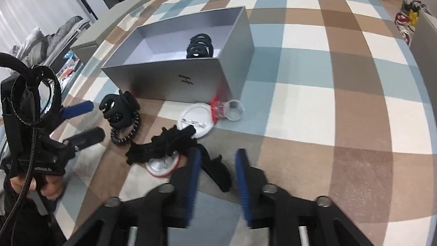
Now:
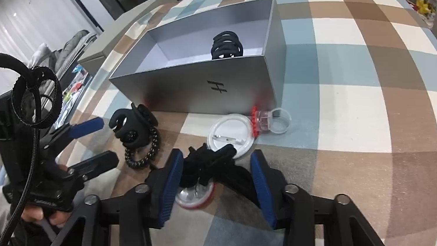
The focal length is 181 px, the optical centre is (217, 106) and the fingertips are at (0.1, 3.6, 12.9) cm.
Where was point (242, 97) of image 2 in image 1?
[206, 90]
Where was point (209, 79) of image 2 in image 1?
[180, 74]
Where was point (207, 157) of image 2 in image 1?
[173, 134]
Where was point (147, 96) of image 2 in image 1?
[133, 84]
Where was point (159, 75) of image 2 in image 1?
[143, 68]
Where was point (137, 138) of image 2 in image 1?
[122, 120]
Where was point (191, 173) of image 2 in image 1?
[161, 146]
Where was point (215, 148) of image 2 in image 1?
[181, 128]
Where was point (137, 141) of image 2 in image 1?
[121, 122]
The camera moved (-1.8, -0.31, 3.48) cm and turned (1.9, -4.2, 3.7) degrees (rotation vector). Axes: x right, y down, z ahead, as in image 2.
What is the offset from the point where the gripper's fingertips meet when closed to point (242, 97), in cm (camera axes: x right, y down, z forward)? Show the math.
Same point in image 1: (206, 90)
Lens distortion: small
Corrected for the turn = (206, 90) rotated by (-1.9, 4.2, -3.7) degrees = (218, 96)
Shift in x = 218 - 242 = -24 px
Pixels from centre = 218 - 217 = 1 px
Depth = (focal length × move right - pixels from centre × move ahead) / shift = (181 × (-1.8) - 1 × 3.48) / (-24) = (-325.8 - 3.48) / (-24) = -329.28 / (-24) = 13.7 cm
Right of the camera = (x - centre x) × depth / focal length = (242 - 217) × 13.7 / 181 = 1.9 cm
Down from the camera = (y - centre y) × depth / focal length = (97 - 106) × 13.7 / 181 = -0.7 cm
From the fingertips = (right, down, depth) - fingertips = (1.9, -0.7, 13.7) - (0.1, 3.6, 12.9) = (1.8, -4.3, 0.8) cm
Between the fingers? no
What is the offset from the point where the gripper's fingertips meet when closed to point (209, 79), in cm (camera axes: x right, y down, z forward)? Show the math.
Same point in image 1: (180, 74)
Lens distortion: small
Corrected for the turn = (180, 74) rotated by (-1.9, 4.2, -3.7) degrees = (192, 82)
Shift in x = 192 - 209 = -17 px
Pixels from centre = 192 - 217 = -25 px
Depth = (focal length × move right - pixels from centre × move ahead) / shift = (181 × (-1.8) - (-25) × 3.48) / (-17) = (-325.8 - (-87)) / (-17) = -238.8 / (-17) = 14.0 cm
Right of the camera = (x - centre x) × depth / focal length = (209 - 217) × 14.0 / 181 = -0.6 cm
Down from the camera = (y - centre y) × depth / focal length = (79 - 106) × 14.0 / 181 = -2.1 cm
From the fingertips = (right, down, depth) - fingertips = (-0.6, -2.1, 14.0) - (0.1, 3.6, 12.9) = (-0.7, -5.7, 1.1) cm
Between the fingers? no
